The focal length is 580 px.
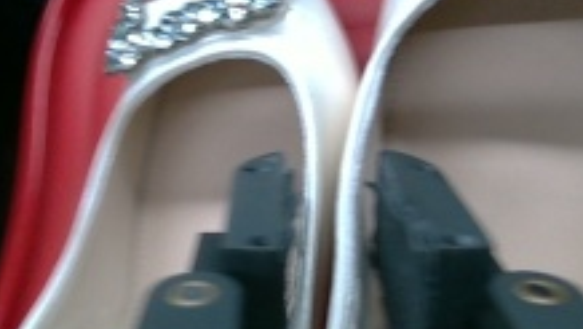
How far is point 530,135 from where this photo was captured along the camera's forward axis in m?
0.13

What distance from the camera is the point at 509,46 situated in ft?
0.42

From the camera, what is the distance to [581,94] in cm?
12.4

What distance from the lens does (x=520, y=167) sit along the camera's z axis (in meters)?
0.13

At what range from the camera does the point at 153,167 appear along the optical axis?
161 mm

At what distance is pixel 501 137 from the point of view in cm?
13.0

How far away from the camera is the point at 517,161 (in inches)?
5.06

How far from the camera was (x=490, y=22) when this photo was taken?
0.13 meters
